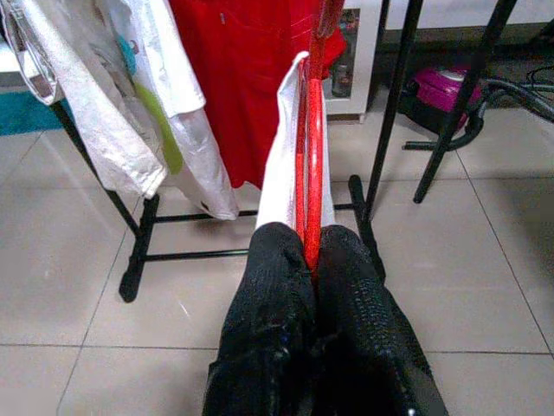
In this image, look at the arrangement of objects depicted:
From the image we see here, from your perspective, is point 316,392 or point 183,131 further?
point 183,131

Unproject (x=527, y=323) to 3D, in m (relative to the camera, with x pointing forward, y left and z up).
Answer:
(0.823, -0.596, -0.278)

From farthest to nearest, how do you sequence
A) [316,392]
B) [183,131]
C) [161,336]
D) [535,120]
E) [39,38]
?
[535,120] > [161,336] > [183,131] > [39,38] > [316,392]

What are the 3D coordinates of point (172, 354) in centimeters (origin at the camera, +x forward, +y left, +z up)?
(82.2, 24.2, -34.8)

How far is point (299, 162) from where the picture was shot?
12.3 cm

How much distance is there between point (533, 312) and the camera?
2.754 feet

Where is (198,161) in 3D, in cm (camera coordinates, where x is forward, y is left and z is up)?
(63.6, 14.0, 8.0)

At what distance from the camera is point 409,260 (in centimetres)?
94.5

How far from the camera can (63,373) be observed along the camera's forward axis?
0.820 metres

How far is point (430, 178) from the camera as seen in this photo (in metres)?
0.991

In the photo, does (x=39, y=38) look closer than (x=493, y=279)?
Yes

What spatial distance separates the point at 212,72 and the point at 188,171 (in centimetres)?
20.5

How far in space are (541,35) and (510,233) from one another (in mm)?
525

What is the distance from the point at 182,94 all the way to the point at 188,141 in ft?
0.422

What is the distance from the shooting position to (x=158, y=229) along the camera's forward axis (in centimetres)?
105.7

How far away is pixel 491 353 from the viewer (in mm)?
783

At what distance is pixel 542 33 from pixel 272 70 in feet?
1.849

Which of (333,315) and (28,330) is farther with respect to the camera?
(28,330)

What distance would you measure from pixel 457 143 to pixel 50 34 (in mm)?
1193

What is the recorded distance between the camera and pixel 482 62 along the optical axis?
0.722 meters

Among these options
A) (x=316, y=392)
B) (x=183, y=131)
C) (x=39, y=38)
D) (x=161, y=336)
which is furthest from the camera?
(x=161, y=336)

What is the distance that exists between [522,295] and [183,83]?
0.922 m

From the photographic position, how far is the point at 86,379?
2.641 feet
